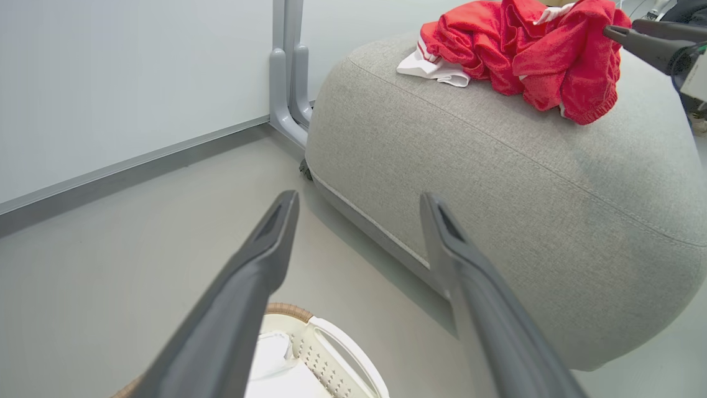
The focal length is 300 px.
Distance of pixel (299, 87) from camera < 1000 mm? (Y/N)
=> Y
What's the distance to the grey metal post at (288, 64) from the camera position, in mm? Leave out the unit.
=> 744
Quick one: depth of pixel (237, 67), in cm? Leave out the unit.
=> 65.7
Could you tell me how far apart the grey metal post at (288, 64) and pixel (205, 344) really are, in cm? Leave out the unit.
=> 78.5
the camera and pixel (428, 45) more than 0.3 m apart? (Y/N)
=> Y
